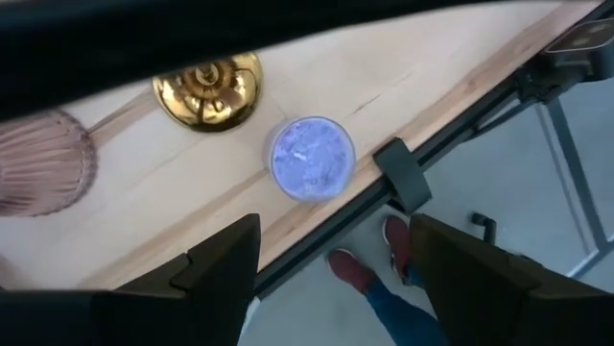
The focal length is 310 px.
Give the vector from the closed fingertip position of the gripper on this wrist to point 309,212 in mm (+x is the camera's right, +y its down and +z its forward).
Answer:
(-10, 8, 120)

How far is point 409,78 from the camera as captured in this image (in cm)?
23.3

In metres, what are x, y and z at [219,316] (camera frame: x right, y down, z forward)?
(-0.021, 0.032, 0.071)

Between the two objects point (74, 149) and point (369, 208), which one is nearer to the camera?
point (74, 149)

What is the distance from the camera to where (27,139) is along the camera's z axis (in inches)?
6.81

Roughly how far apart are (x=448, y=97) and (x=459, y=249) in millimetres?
199

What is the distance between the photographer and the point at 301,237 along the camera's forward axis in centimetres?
23.1

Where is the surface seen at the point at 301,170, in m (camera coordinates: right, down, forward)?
(-0.004, -0.003, 0.187)

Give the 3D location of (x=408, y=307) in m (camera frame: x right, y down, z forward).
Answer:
(0.265, 0.349, 0.827)

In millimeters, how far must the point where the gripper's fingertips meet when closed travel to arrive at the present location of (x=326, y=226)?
126

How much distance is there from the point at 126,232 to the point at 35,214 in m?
0.05

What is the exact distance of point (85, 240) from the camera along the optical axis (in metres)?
0.19

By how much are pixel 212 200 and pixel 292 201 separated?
0.06m

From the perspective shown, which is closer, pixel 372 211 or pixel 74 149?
pixel 74 149

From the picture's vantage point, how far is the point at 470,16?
0.24 meters

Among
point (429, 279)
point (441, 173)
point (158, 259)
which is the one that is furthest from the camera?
point (441, 173)

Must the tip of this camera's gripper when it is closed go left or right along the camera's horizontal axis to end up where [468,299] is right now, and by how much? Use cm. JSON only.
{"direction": "right", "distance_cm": 2.8}

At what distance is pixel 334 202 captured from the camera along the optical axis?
23.3 centimetres

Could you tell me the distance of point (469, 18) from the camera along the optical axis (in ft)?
0.78

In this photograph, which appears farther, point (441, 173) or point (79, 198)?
point (441, 173)

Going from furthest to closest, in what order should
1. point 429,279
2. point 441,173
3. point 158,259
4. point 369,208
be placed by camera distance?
point 441,173 → point 369,208 → point 158,259 → point 429,279

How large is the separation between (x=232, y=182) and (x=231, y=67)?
74 millimetres

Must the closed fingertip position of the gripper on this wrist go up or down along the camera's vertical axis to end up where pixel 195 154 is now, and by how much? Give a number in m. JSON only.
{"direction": "up", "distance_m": 0.033}

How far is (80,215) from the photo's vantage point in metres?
0.19

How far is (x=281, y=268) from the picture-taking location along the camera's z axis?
23.1cm

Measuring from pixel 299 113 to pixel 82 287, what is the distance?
0.18 m

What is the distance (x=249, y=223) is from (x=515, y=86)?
26.5 centimetres
